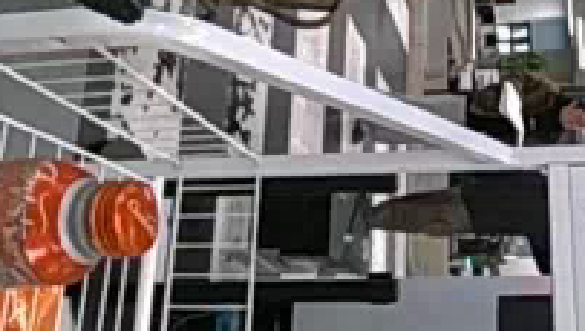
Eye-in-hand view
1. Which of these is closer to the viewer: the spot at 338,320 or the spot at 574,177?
spot at 574,177
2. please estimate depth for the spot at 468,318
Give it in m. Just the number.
1.9
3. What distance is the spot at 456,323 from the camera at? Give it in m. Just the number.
1.9
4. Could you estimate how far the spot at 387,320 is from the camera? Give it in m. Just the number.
2.0
